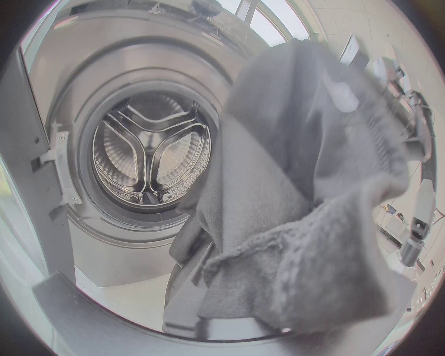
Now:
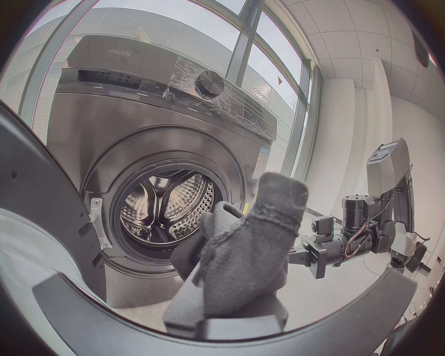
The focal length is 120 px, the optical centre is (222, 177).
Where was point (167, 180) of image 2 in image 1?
[159, 137]
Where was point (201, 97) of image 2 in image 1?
[196, 14]
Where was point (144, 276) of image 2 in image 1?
[127, 245]
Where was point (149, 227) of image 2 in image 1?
[139, 193]
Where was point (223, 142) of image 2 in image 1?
[222, 66]
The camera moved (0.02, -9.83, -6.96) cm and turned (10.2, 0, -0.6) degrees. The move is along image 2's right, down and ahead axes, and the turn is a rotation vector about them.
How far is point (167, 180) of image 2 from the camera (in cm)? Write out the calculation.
Same point in image 1: (159, 137)
Lens distortion: too large to triangulate
Depth by eye ≈ 51.5 cm
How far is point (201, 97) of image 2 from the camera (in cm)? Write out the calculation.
Same point in image 1: (196, 14)
Lens distortion: too large to triangulate
Depth by eye ≈ 21.2 cm
